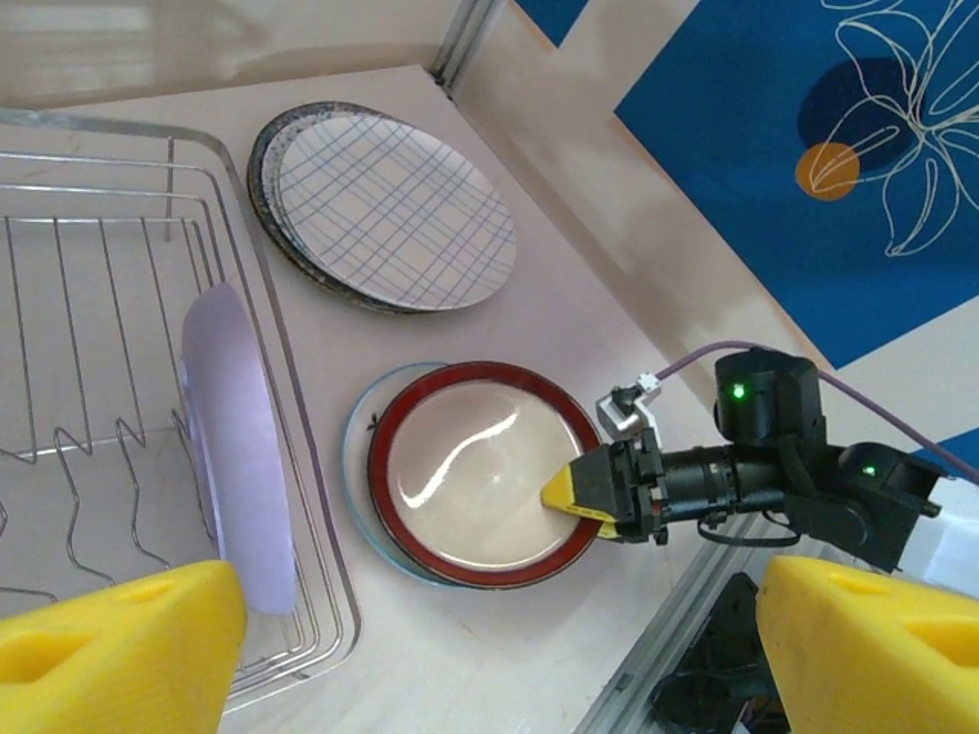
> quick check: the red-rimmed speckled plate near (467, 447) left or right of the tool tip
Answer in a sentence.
Relative to the gripper, the red-rimmed speckled plate near (467, 447) is on the left.
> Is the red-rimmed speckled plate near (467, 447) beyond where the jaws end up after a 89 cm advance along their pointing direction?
No
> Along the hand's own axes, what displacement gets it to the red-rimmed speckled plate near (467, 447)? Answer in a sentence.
The fingertips will meet the red-rimmed speckled plate near (467, 447) after a gripper-frame move of 2.5 cm left, 22.7 cm down and 38.5 cm forward.
